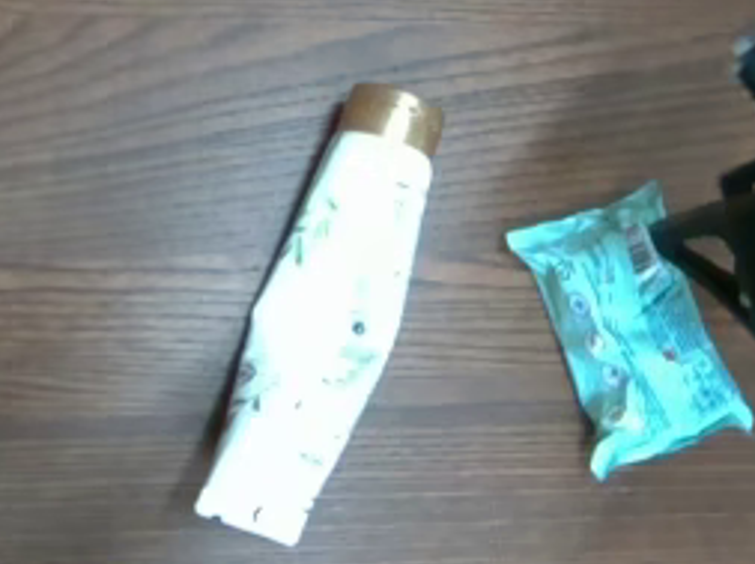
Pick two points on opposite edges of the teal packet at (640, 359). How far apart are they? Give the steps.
Physical size ≈ 12.1 cm
Edge pixels: (586, 213), (674, 448)
Size in pixels = √((674 − 586)² + (448 − 213)²) = 251 px
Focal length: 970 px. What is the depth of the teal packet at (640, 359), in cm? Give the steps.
Distance from the camera = focal length × physical size / size in pixels = 970 × 12.1 / 251 = 46.8 cm
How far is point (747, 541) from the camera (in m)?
0.481
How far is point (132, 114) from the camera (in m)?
0.477
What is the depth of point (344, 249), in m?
0.438
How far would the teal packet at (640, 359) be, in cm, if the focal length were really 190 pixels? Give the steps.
Distance from the camera = focal length × physical size / size in pixels = 190 × 12.1 / 251 = 9.2 cm
